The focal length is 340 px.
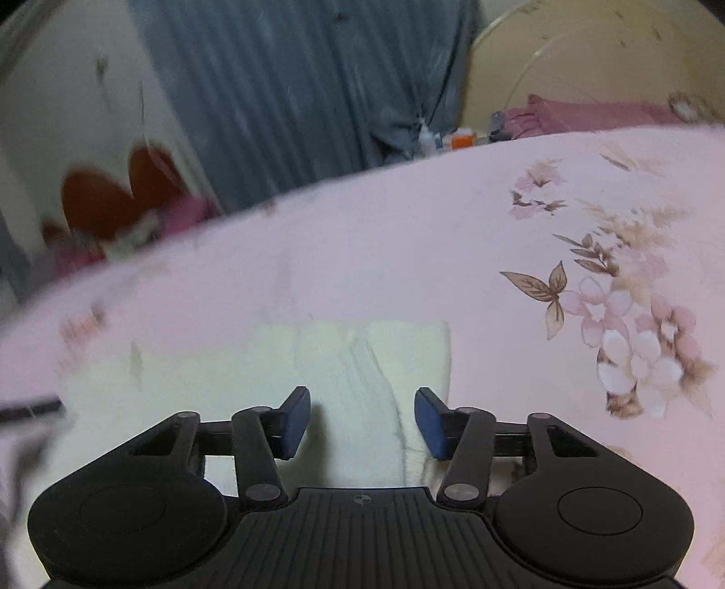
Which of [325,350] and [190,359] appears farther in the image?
[190,359]

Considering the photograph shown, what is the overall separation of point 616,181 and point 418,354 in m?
0.292

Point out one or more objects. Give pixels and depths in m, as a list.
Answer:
- garment (272, 362): 0.235 m

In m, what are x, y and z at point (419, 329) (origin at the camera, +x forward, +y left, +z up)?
(0.220, -0.037, -0.009)

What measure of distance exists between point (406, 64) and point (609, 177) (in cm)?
112.7

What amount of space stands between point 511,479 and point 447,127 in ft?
4.429

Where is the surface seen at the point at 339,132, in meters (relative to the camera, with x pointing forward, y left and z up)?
(1.235, 0.098, 0.741)

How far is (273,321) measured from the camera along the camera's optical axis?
263 mm

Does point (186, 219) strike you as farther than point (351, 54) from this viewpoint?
Yes

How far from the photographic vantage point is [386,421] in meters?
0.182

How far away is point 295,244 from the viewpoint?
0.329 metres

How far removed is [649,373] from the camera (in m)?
0.146

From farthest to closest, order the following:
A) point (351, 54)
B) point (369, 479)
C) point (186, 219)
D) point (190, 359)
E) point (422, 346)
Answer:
1. point (186, 219)
2. point (351, 54)
3. point (190, 359)
4. point (422, 346)
5. point (369, 479)

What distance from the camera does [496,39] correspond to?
3.026 ft

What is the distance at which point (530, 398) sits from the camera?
16.6cm

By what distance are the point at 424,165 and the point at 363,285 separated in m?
0.196

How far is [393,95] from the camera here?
1.136 m

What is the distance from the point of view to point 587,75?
94.8cm
